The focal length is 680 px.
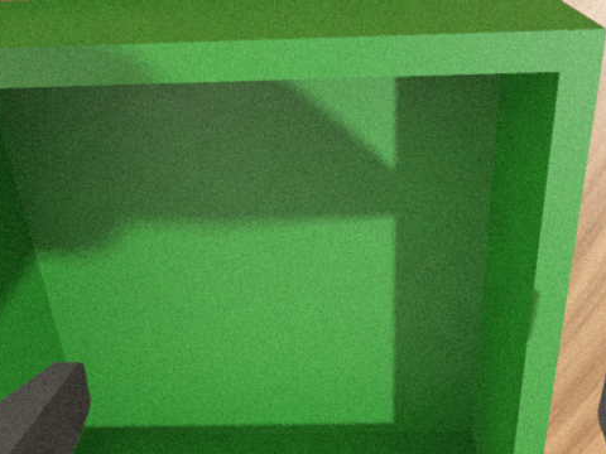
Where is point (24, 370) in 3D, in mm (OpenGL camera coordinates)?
(-62, -32, -153)

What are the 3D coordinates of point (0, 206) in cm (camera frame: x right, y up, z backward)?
(-6.3, 0.4, -14.5)

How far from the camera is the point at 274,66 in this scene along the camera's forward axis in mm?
96

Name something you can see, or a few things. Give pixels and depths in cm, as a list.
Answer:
- tray (260, 217): 15.2 cm

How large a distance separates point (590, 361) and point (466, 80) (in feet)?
0.271

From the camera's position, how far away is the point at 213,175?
0.148 meters

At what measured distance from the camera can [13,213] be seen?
150 millimetres

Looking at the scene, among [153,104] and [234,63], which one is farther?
[153,104]

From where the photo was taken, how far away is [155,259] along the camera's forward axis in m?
0.159

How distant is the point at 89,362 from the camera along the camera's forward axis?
17.4 centimetres

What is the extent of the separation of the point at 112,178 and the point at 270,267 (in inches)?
1.58

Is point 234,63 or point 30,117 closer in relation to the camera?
point 234,63

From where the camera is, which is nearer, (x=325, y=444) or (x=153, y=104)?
(x=153, y=104)

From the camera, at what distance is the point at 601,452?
0.183 meters

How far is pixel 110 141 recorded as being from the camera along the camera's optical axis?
0.145 meters

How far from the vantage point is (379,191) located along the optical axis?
0.147 m

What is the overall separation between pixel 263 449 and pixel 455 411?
0.167 feet

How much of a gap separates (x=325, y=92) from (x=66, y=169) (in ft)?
0.192
